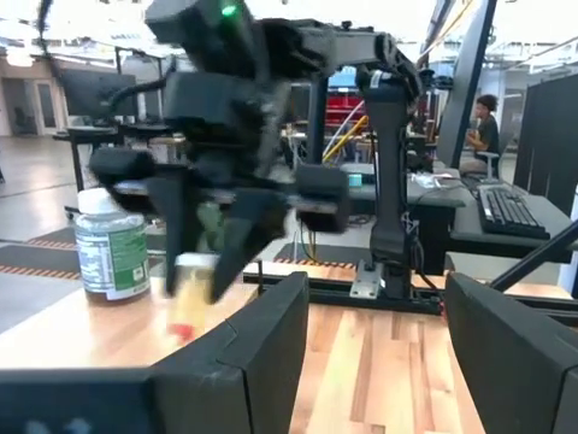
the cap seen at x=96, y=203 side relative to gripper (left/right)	Left.
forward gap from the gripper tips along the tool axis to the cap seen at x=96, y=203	26.4 centimeters.
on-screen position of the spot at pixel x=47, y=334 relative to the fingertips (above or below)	Below.
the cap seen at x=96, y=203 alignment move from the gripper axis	25.2 centimeters left / 5.8 centimeters down.
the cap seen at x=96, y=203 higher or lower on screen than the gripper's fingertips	Higher.
